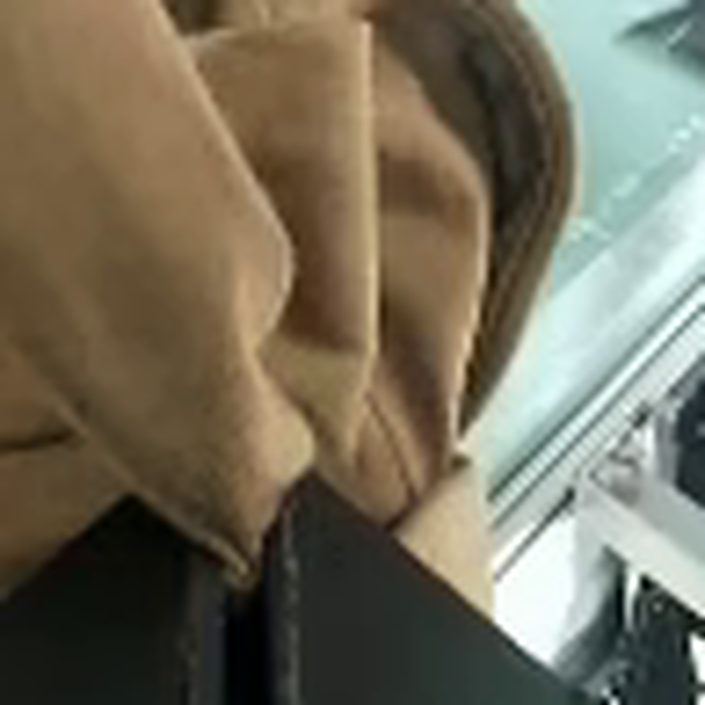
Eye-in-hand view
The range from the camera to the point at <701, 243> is 64.1cm.
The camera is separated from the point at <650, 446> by 61.9cm.
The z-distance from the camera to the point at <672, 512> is 60.5cm.
